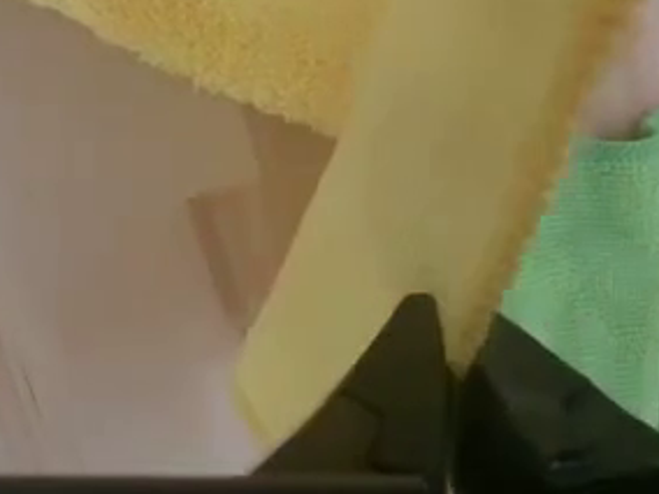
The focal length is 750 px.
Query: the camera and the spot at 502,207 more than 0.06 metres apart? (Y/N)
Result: Y
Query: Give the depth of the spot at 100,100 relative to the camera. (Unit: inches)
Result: 7.0
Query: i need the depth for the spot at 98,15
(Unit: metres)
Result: 0.176
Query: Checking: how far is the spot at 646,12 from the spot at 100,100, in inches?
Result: 7.3
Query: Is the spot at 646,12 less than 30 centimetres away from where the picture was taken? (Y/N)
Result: Y
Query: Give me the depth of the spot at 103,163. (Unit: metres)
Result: 0.178
